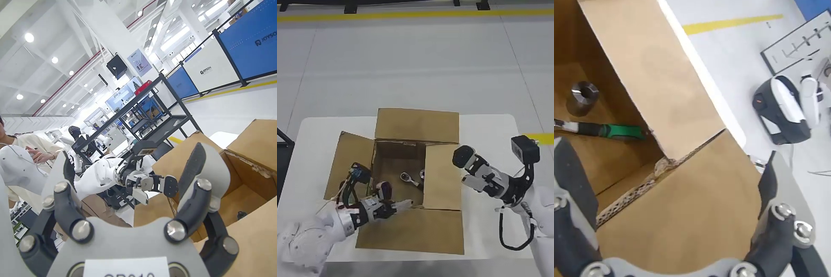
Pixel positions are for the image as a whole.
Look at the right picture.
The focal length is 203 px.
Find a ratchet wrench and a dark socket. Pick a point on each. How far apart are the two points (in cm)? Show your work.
Ratchet wrench: at (565, 126), depth ≈ 29.6 cm
Dark socket: at (583, 99), depth ≈ 29.4 cm
Difference in the image plane ≈ 4.8 cm
Depth difference = 29.6 − 29.4 = 0.2 cm
Total distance = √(difference in the image plane² + depth difference²) = √(4.8² + 0.2²) = 4.8 cm
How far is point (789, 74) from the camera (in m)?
2.623
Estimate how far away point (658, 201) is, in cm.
19.1
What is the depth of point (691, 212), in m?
0.207
